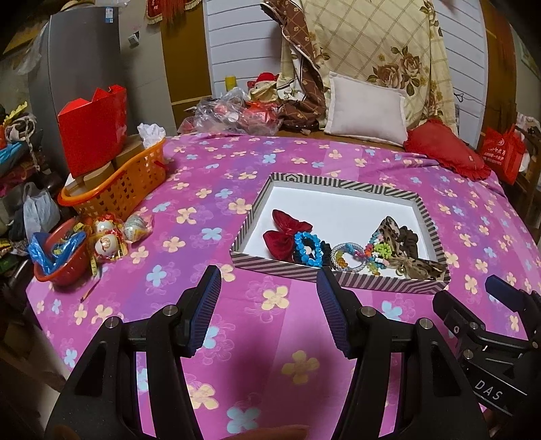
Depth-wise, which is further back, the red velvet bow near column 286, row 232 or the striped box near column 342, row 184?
striped box

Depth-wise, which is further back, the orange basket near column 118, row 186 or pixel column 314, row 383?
orange basket near column 118, row 186

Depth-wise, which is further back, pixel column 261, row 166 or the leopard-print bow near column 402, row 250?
pixel column 261, row 166

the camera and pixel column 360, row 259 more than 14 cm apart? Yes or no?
yes

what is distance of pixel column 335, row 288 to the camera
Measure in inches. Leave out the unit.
3.7

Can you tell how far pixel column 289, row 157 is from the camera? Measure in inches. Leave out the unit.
22.9

